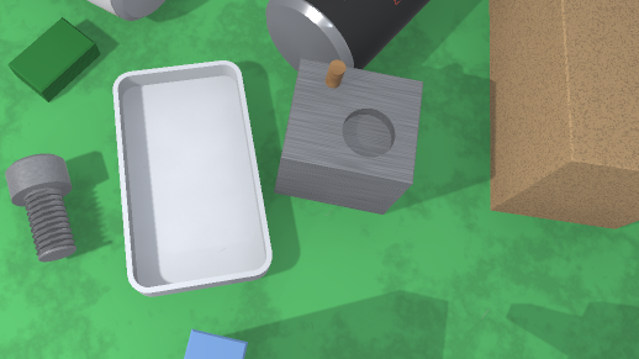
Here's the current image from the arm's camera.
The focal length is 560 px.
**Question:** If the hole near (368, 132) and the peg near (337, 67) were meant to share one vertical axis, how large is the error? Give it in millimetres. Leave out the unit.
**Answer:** 33

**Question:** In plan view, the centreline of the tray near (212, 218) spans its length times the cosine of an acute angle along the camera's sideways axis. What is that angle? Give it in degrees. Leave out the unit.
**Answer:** 79

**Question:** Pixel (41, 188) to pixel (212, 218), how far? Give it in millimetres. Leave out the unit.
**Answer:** 92

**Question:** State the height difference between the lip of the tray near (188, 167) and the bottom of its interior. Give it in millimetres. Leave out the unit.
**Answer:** 14

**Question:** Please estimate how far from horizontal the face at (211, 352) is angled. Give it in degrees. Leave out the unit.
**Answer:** 0

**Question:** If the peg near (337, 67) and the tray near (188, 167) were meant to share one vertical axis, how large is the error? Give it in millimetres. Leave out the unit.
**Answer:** 82

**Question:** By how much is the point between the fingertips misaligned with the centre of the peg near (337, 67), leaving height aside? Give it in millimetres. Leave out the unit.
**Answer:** 144

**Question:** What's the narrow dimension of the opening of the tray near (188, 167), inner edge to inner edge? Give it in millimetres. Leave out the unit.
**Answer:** 70

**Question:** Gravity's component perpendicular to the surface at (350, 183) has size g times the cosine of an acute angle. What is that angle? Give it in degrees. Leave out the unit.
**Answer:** 90

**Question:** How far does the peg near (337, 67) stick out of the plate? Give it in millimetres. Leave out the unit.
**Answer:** 14

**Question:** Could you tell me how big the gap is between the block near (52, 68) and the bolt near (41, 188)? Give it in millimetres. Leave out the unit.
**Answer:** 43

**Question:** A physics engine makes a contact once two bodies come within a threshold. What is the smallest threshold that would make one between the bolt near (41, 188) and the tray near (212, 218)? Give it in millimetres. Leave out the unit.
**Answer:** 25

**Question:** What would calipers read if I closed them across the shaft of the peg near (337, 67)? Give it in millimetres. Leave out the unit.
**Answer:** 8

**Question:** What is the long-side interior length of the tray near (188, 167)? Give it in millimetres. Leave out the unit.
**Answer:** 123

